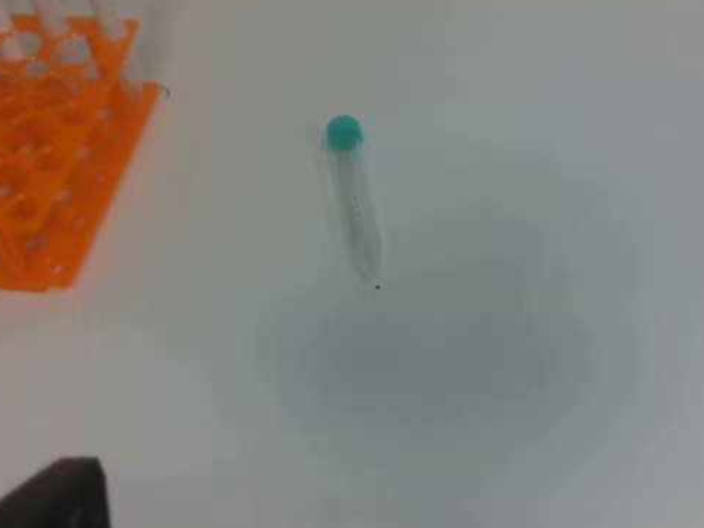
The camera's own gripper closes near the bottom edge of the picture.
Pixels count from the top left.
**How far must the jaws travel forward to reach the level of the rack at [22, 160]?**
approx. 357 millimetres

**how far do I still have to push forward to be even with the test tube at [352, 202]**
approx. 389 millimetres

**Looking at the gripper, is the test tube at [352, 202] off to its left or its right?**
left

**Operator check: the rack at [22, 160] left or right of TCP?**
left

